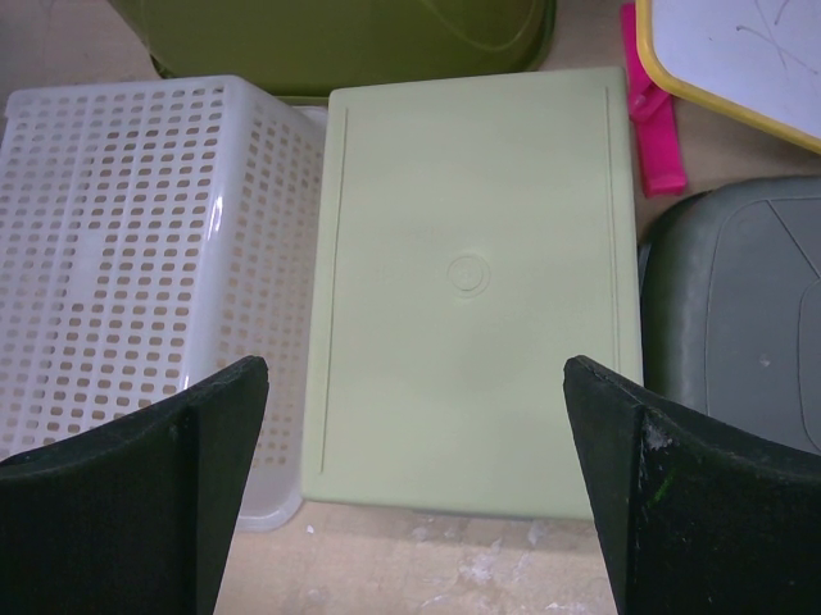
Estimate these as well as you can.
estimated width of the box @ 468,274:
7.3 inches
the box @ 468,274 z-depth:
11.5 inches
